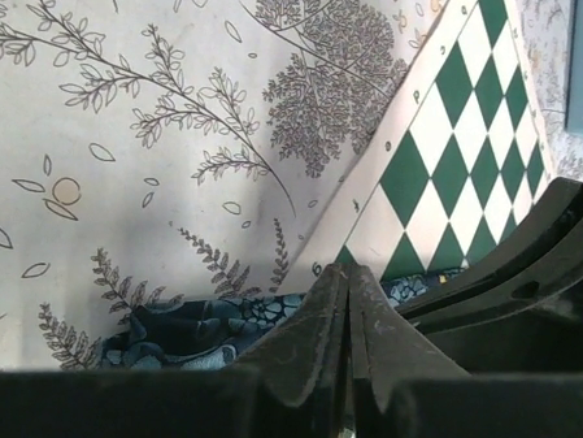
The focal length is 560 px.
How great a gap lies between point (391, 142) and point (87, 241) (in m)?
0.156

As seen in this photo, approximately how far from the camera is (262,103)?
20.3cm

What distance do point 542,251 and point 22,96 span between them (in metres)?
0.157

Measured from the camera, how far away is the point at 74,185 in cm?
15.5

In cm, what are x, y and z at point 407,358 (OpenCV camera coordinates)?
(1.8, 2.1, 8.3)

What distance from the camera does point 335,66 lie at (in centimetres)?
23.2

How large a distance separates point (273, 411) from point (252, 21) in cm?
17.5

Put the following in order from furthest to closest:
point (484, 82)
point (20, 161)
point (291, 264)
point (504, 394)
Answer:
point (484, 82) > point (291, 264) > point (20, 161) > point (504, 394)

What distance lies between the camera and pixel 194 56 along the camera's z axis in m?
0.179

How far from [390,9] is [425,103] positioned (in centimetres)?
5.4

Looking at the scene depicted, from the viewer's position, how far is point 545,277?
157 mm

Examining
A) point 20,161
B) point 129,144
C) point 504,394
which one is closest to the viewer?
point 504,394

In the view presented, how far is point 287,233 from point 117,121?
0.082m

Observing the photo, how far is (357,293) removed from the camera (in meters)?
0.118

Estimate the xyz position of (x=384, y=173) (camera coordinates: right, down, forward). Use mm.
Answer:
(46, -22, 266)

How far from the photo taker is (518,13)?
37.7cm

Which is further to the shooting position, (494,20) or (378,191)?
(494,20)

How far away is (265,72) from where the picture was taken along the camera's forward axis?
202 millimetres

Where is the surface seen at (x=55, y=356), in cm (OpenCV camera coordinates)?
(-6.2, 3.7, 15.7)

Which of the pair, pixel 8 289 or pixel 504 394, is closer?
pixel 504 394

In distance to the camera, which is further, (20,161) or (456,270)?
(456,270)

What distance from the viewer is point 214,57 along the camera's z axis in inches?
7.29
